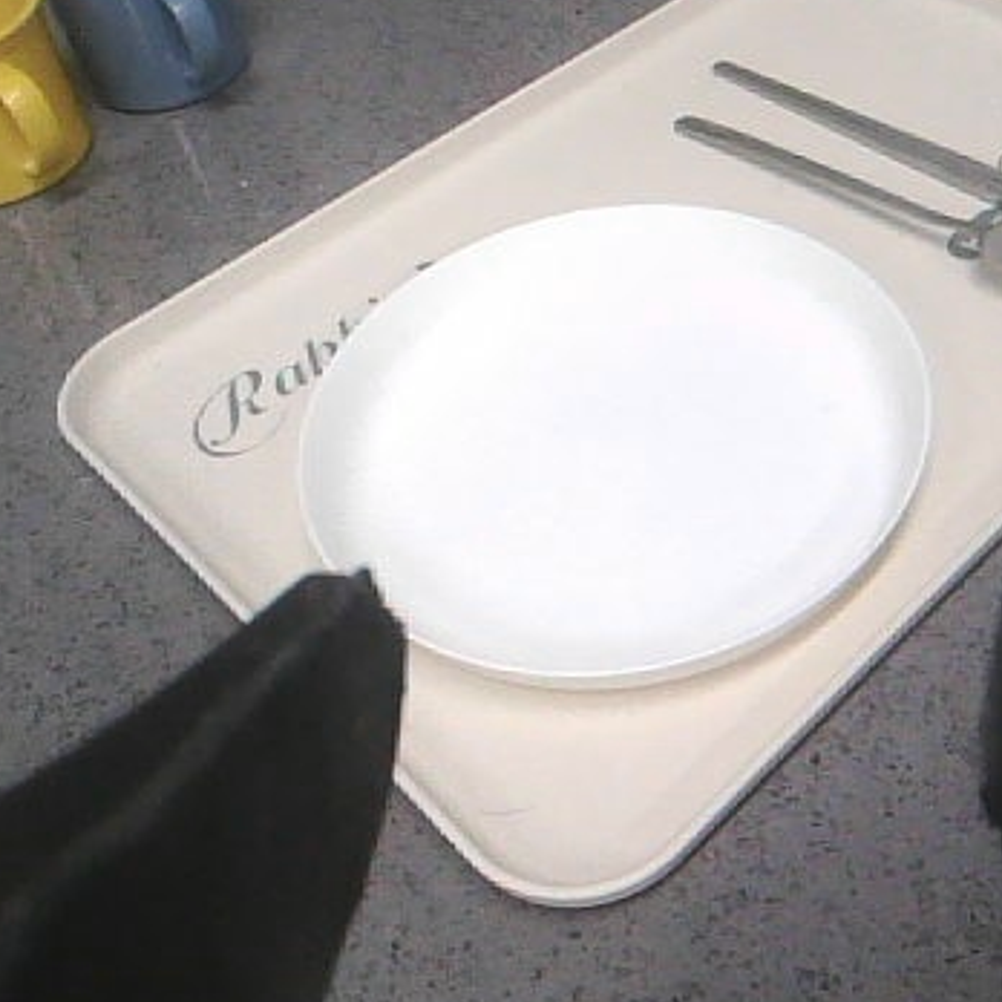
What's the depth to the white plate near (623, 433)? About 42.7 centimeters.
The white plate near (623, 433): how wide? About 18.3 centimeters.
